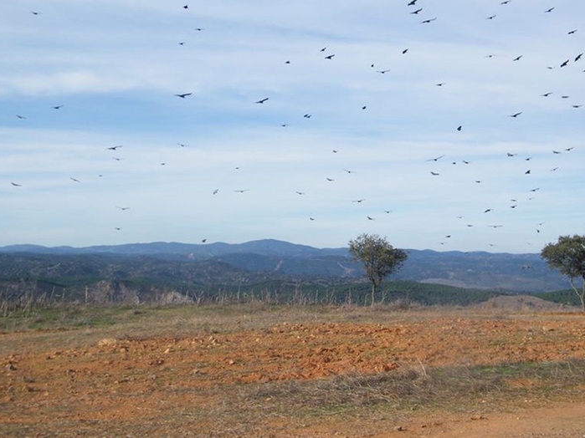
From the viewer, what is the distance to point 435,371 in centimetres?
1318

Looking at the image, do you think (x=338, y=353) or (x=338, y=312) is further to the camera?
(x=338, y=312)

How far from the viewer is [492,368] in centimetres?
1385

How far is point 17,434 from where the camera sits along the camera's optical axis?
9965 mm

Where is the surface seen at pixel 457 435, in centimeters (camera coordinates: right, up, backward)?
(223, -293, -919)

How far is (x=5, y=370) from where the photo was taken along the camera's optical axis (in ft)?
49.9

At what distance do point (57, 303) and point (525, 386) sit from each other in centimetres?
2755

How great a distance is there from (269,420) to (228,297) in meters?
31.4

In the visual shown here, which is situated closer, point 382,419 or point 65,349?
point 382,419

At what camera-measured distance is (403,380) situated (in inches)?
482

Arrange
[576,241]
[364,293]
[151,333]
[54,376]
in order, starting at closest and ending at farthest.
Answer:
[54,376], [151,333], [576,241], [364,293]

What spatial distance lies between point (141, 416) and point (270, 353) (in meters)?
5.80

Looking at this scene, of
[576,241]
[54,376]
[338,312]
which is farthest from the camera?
[576,241]

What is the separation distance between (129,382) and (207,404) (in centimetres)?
276

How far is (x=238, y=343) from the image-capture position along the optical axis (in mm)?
18267

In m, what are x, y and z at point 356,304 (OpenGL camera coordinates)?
(3.40, -4.52, -35.88)

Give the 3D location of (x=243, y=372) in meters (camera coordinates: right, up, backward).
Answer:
(-1.05, -3.27, -14.52)

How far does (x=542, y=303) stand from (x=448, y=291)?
26.4m

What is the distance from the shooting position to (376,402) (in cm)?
1126

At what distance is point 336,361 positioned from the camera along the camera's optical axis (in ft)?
50.1

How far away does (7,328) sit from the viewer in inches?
1018

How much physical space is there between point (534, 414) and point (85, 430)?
671 centimetres

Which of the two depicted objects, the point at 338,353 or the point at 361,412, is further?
the point at 338,353
